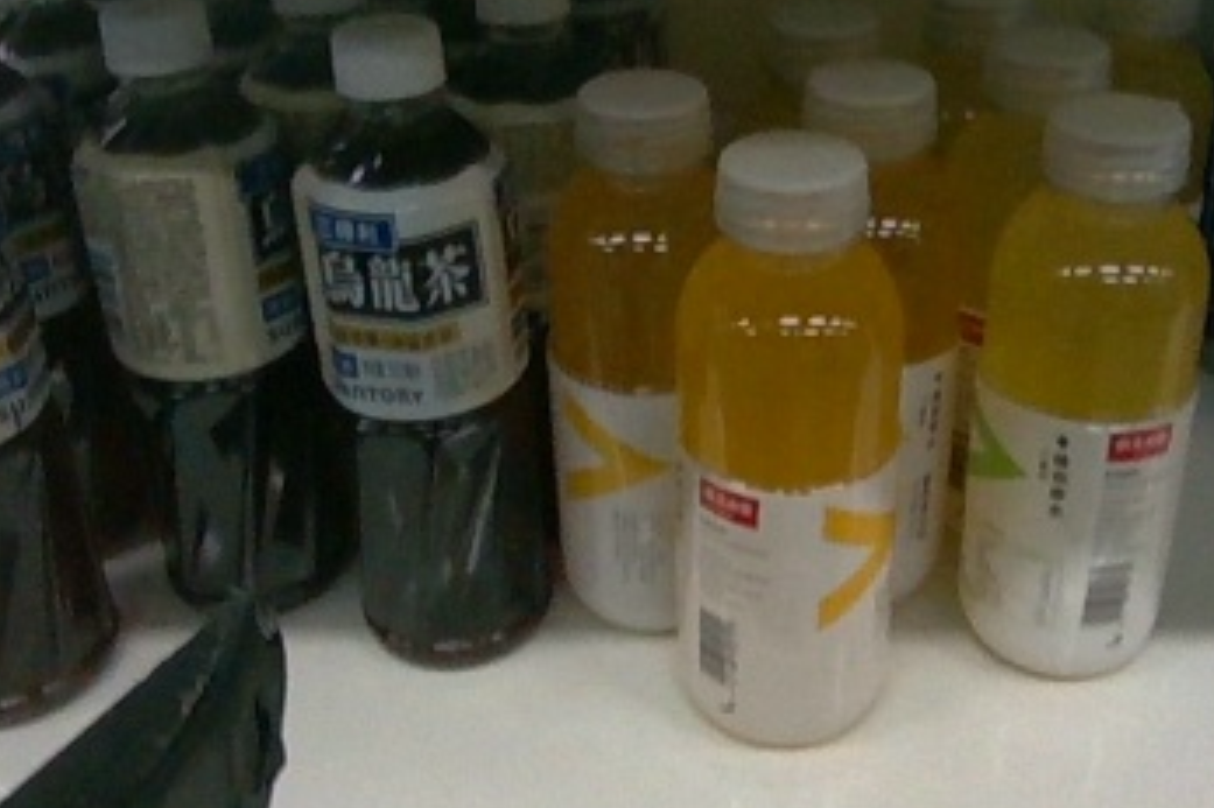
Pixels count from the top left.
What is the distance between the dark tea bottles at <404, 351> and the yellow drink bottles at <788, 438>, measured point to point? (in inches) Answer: Approx. 4.5 in
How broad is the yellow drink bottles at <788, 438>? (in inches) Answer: Approx. 2.4 in
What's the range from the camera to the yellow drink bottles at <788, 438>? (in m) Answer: Approx. 0.372 m
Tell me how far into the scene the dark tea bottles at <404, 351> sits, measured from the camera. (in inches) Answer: Approx. 15.7 in
